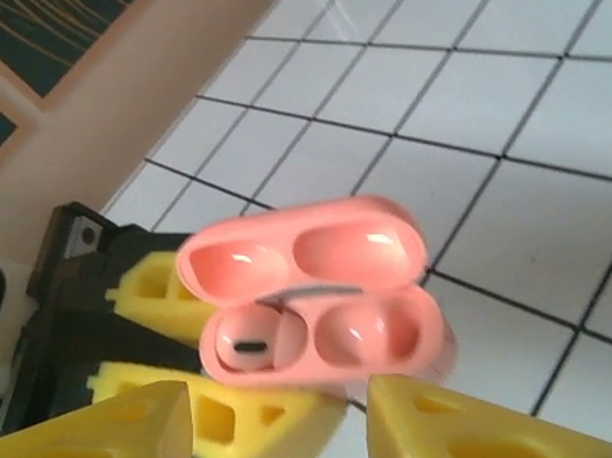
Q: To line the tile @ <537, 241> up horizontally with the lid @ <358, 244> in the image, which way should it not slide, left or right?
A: right
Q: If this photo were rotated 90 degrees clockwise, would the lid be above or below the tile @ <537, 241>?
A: above
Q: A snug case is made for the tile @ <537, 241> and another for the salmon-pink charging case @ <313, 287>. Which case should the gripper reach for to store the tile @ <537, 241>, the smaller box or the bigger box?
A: the bigger box
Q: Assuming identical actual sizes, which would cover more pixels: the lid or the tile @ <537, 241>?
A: the lid
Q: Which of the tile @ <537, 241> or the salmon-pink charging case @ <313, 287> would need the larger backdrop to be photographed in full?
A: the tile
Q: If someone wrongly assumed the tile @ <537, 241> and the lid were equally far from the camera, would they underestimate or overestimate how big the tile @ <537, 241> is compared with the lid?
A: underestimate
